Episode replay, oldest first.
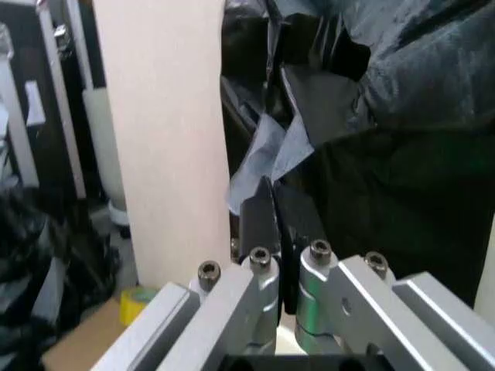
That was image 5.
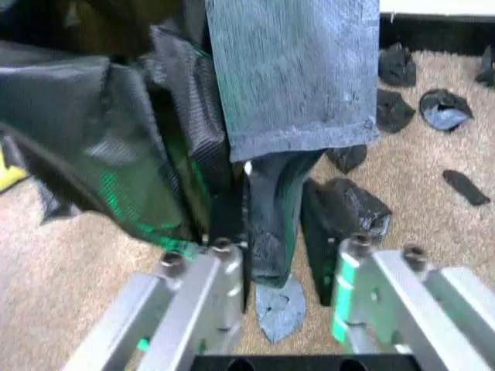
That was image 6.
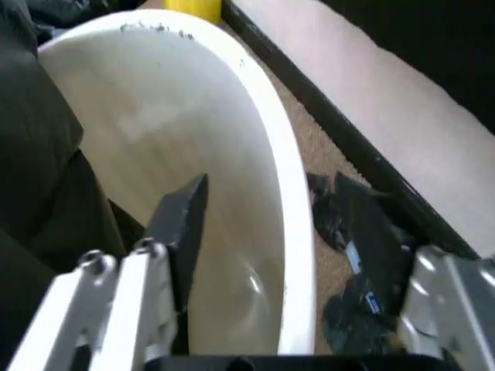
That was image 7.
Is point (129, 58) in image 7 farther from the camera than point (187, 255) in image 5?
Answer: No.
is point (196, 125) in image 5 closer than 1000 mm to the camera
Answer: Yes.
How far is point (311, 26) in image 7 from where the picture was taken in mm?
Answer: ~331 mm.
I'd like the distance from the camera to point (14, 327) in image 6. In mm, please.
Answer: ~353 mm.
